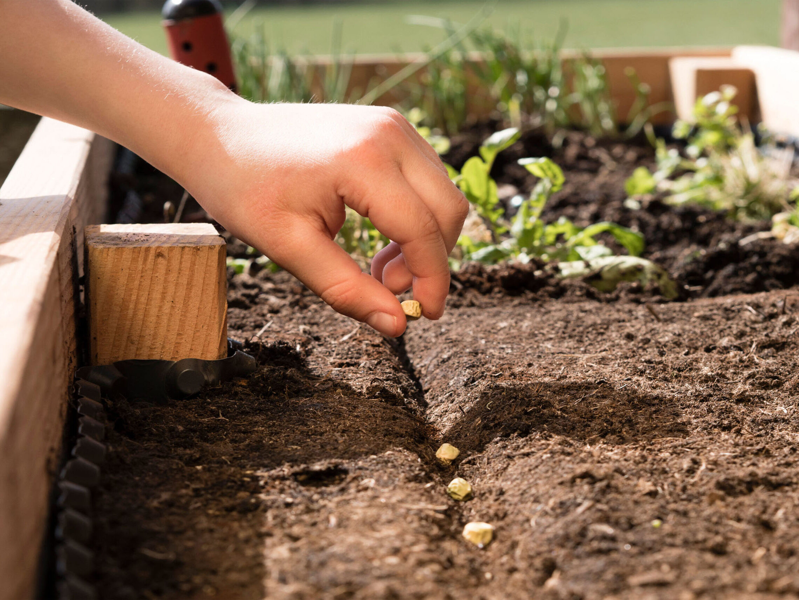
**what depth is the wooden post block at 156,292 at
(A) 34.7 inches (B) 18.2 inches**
(B)

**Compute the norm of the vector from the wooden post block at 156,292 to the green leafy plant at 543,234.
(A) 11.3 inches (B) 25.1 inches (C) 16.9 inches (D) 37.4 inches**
(A)

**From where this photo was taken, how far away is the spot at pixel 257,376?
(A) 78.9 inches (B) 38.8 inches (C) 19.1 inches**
(C)

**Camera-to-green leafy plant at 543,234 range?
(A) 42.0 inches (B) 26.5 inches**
(B)

